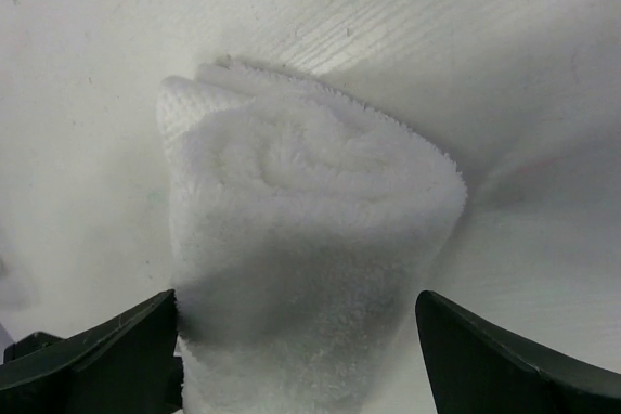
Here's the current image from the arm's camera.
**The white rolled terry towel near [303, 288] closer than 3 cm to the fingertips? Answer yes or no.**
Yes.

